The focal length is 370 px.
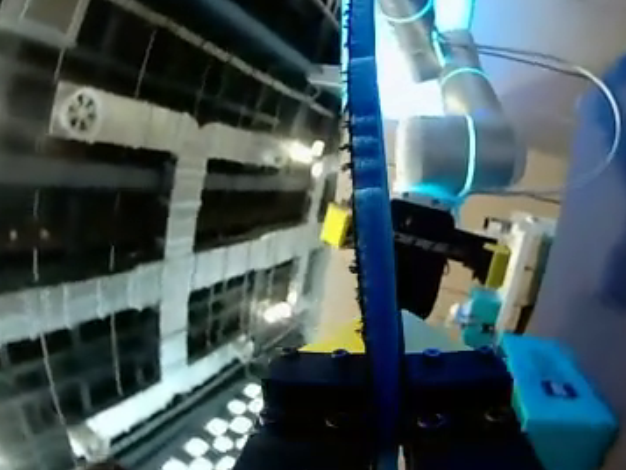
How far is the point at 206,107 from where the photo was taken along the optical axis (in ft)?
16.738

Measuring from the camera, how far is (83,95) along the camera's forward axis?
3492 mm

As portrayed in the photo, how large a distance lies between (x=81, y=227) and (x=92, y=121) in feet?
4.188

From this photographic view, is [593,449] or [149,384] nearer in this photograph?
[593,449]

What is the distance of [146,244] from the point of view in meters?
4.917

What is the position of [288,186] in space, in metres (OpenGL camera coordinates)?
(-0.474, 0.901, -7.024)

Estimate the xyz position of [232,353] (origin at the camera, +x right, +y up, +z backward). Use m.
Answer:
(-1.578, -2.246, -6.686)

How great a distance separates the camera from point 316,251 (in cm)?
725.9

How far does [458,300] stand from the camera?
235.3 centimetres

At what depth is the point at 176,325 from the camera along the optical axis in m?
5.412

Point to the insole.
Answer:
[369, 199]

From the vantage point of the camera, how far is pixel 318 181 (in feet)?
23.809

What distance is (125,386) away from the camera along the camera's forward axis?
4804 mm

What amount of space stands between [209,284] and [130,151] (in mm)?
2431

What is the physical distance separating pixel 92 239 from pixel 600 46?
5472 millimetres

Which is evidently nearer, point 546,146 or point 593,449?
point 593,449

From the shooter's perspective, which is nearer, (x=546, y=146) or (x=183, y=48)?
(x=546, y=146)

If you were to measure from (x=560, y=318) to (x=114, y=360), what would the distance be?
548.6cm
